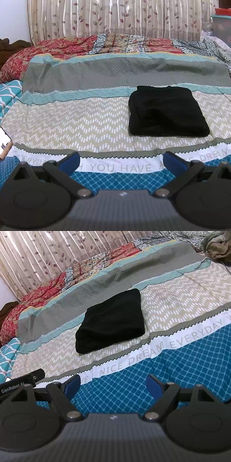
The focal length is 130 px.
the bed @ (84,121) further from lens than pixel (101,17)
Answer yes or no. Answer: No
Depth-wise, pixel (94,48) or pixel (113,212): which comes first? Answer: pixel (113,212)
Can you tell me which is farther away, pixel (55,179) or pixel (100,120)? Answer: pixel (100,120)
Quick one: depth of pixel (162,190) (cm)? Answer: 5.8
